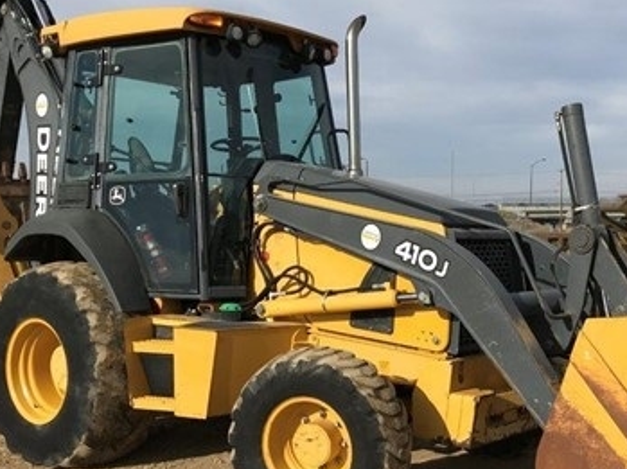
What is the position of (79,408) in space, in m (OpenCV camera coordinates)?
(-1.38, 1.04, 5.88)

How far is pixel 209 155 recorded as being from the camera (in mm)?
5878

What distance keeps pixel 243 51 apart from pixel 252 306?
1570mm

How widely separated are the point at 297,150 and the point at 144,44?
44.3 inches

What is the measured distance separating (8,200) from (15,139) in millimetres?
569

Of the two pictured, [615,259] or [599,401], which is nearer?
[599,401]

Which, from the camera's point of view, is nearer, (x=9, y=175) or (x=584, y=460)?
(x=584, y=460)

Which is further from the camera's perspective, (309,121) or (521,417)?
(309,121)

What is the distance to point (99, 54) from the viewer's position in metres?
6.34

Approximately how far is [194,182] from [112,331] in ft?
3.33

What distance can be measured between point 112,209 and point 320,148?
139 cm

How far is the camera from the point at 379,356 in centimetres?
522

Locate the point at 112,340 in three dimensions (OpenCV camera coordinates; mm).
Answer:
(-1184, 630, 5849)

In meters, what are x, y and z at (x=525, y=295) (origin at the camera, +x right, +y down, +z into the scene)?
(1.18, 0.34, 5.33)

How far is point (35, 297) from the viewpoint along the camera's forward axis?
6.19 m

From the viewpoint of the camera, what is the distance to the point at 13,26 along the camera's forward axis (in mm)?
7682

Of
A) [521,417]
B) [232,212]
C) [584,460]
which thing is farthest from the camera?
[232,212]

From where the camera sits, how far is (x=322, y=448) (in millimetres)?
4797

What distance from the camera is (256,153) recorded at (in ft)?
20.1

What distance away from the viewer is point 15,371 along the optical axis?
21.0 ft

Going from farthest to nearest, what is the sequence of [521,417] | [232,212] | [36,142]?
[36,142] → [232,212] → [521,417]

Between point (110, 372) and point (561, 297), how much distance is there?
267 cm

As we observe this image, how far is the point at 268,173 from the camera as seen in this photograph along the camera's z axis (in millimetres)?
5947
